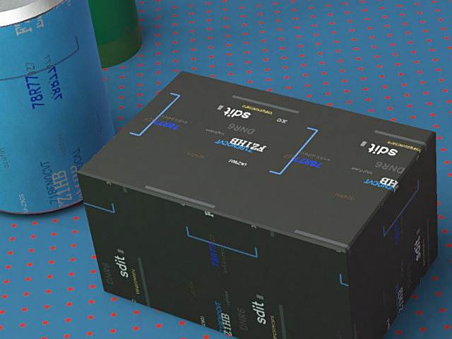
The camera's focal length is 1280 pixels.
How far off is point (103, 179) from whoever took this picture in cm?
Seen from the camera, point (103, 179) lies at a depth of 51.3 cm.
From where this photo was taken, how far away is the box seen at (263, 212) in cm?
The range from the camera to the box seen at (263, 212) is 48.4 cm.
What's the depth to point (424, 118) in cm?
Point (424, 118) appears at a camera distance of 63.5 cm.
